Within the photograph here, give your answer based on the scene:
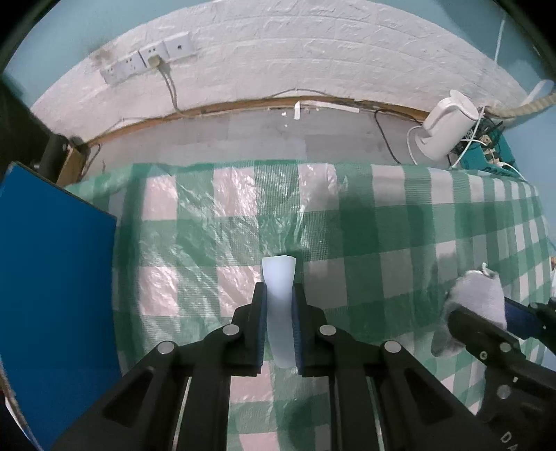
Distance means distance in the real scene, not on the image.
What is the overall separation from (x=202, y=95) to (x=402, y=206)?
0.700 meters

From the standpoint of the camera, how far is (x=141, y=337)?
0.117 meters

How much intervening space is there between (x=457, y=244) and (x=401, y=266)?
0.237ft

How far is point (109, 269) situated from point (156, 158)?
61.7 centimetres

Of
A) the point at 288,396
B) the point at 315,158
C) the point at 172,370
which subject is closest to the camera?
the point at 172,370

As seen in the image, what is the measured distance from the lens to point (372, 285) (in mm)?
141

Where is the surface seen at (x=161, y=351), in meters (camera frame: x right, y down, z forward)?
(-0.042, 0.043, 0.061)

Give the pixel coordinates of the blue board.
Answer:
(59, 277)

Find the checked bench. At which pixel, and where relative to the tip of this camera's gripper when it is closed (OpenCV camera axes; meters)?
(382, 226), offset (0.080, -0.041, 0.014)

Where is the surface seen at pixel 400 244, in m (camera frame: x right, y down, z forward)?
(0.095, 0.008, 0.144)

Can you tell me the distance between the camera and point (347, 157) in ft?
1.896

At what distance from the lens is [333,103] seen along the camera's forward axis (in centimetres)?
61.5

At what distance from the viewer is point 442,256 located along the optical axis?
14.3 cm

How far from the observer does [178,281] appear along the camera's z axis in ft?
0.437

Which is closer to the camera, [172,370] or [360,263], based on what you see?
[172,370]

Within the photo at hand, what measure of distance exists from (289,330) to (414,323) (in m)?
0.108

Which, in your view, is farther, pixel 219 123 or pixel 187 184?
pixel 219 123

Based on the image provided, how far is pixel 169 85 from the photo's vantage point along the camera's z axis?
0.497 m

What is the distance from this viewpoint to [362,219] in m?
0.145

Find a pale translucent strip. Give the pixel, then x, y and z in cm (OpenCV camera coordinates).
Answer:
[278, 301], at (0.1, 3.8, 11.6)
